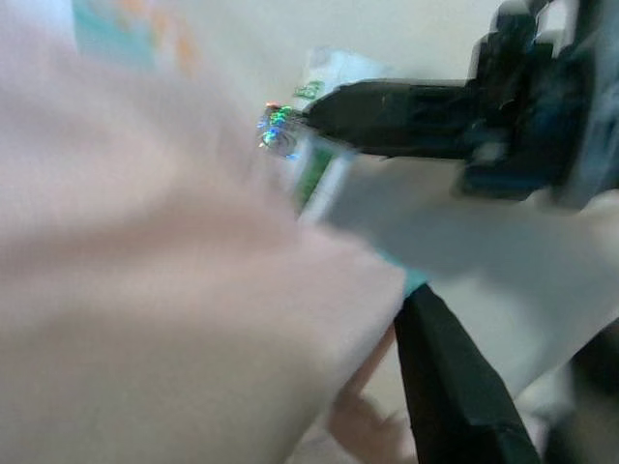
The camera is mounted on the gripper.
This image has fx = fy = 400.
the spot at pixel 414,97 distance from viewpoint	16.5 cm
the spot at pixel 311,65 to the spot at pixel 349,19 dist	4.4 cm
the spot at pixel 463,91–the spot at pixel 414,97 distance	1.9 cm
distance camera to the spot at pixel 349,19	23.4 cm
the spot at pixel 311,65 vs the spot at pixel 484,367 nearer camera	The spot at pixel 484,367
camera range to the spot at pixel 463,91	15.7 cm
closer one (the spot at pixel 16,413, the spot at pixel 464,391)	The spot at pixel 464,391
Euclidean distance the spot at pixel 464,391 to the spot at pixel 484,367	0.8 cm
